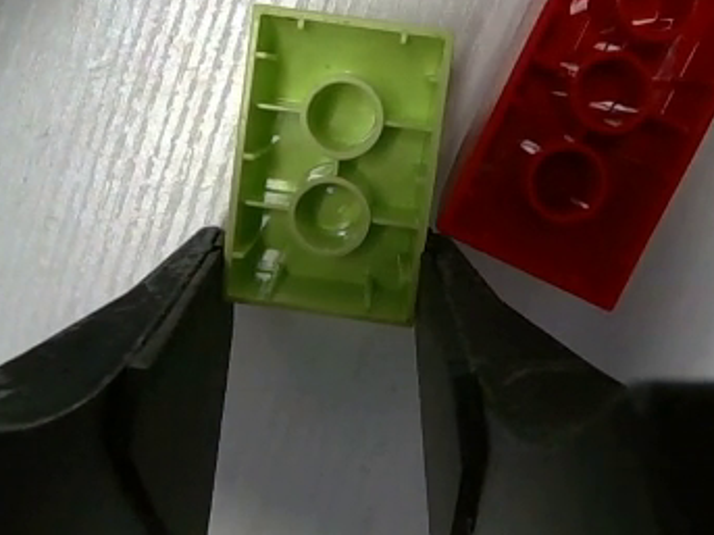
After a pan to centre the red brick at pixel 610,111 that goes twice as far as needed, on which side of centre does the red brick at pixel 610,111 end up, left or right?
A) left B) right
A
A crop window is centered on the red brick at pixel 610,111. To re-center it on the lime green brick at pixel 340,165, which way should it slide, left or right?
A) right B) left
B
